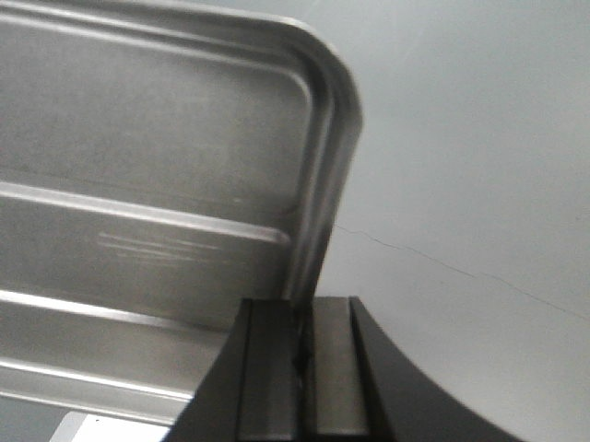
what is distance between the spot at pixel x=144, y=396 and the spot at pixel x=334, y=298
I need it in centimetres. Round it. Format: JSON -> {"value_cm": 8}
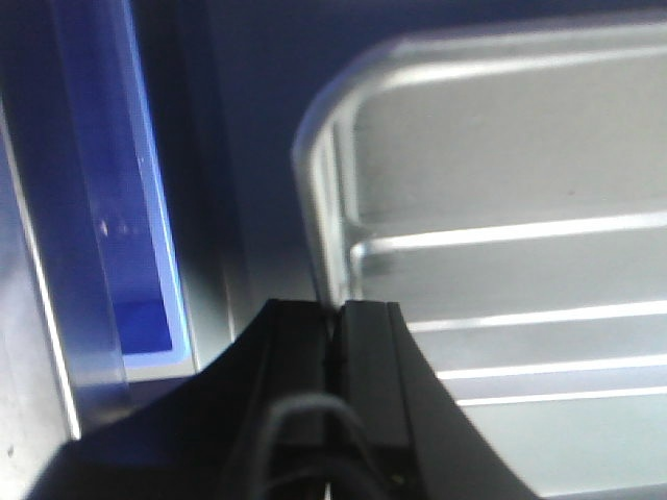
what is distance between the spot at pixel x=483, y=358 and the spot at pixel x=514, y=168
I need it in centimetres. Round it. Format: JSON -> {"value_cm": 7}
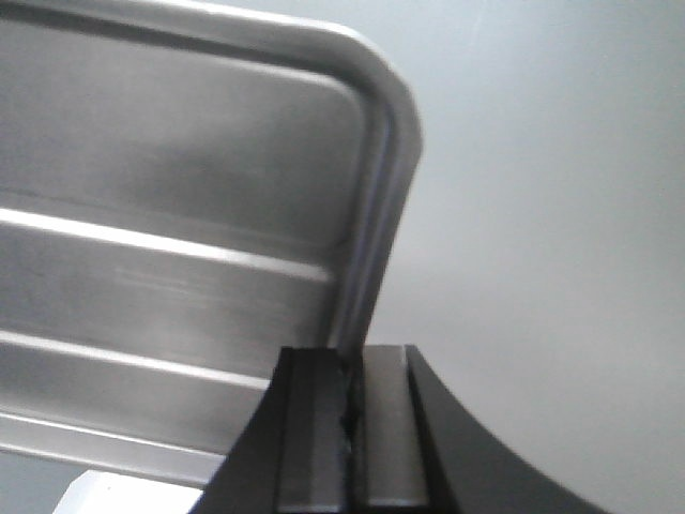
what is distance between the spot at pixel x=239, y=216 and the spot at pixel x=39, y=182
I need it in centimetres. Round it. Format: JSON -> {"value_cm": 4}
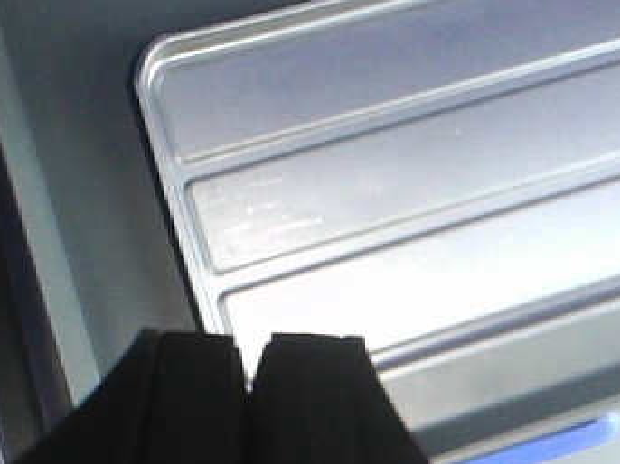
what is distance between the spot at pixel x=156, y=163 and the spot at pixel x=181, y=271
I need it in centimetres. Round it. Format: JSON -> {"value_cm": 4}
